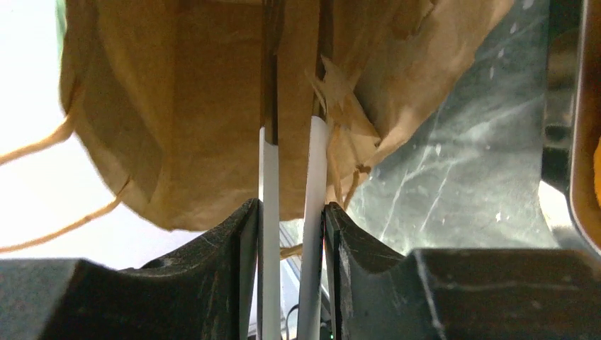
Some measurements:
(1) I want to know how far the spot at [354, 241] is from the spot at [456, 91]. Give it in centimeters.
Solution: Roughly 11.4 centimeters
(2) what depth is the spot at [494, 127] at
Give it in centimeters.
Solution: Roughly 14.7 centimeters
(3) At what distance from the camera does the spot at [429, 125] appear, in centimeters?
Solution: Roughly 18.5 centimeters
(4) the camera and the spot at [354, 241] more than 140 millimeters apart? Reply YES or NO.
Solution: NO
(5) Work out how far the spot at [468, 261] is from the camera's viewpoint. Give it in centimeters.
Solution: Roughly 3.4 centimeters
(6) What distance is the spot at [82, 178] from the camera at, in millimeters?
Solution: Roughly 456 millimeters
